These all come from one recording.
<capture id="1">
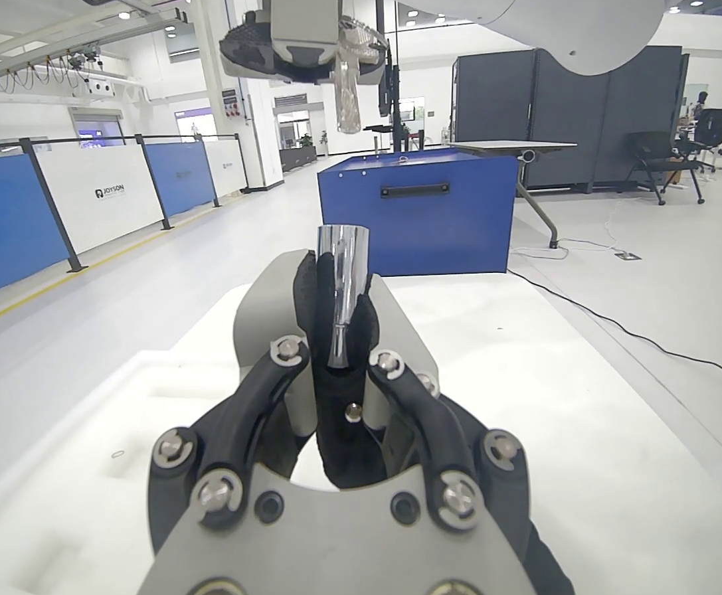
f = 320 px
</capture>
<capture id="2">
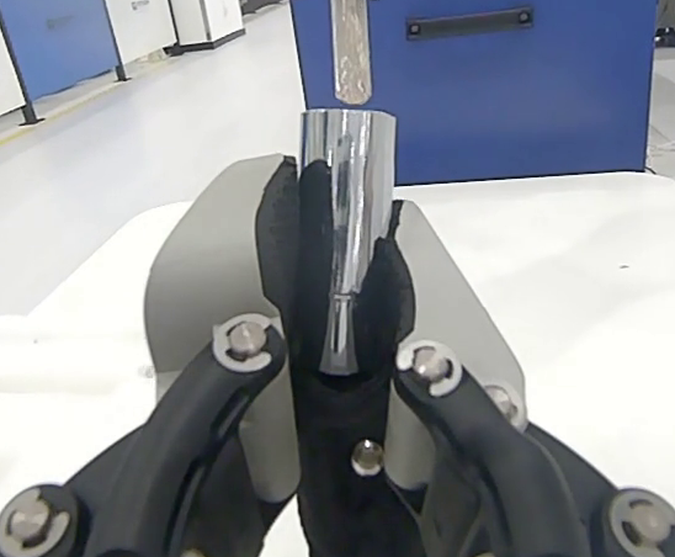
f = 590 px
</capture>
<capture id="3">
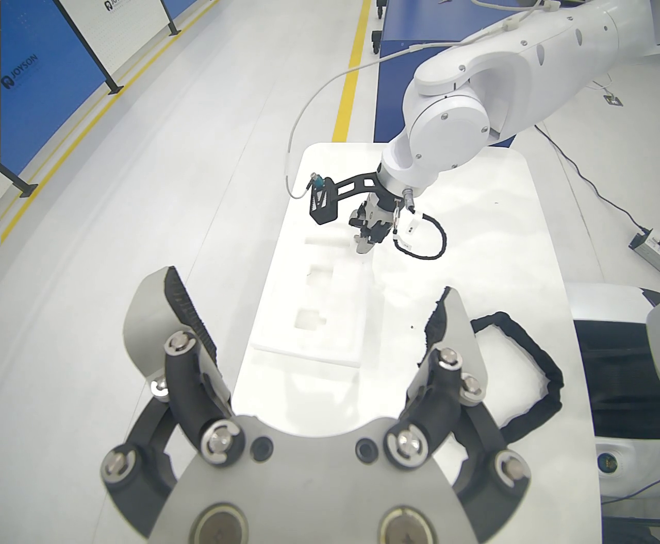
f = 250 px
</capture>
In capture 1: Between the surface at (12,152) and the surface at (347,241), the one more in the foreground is the surface at (347,241).
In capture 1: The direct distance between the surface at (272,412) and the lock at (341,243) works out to 5.8 cm.
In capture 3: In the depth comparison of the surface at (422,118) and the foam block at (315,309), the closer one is the surface at (422,118).
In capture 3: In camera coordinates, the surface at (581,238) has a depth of 114.3 cm.
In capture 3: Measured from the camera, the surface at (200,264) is 133.4 cm away.
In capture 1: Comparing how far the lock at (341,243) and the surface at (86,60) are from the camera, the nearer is the lock at (341,243).
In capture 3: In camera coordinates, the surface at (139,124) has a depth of 210.4 cm.
